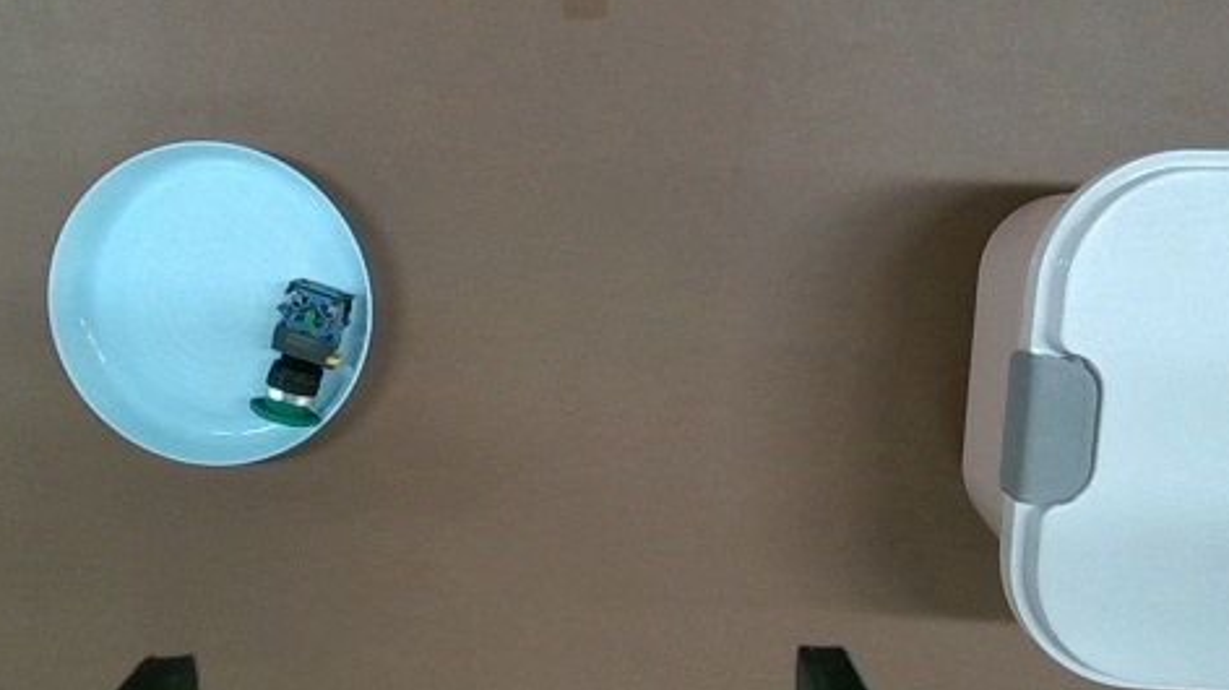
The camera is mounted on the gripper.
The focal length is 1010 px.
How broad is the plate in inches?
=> Approximately 7.3 inches
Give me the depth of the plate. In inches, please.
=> Approximately 23.0 inches
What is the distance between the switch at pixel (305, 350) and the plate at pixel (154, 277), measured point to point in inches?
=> Approximately 4.2 inches
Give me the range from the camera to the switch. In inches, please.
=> Approximately 21.9 inches
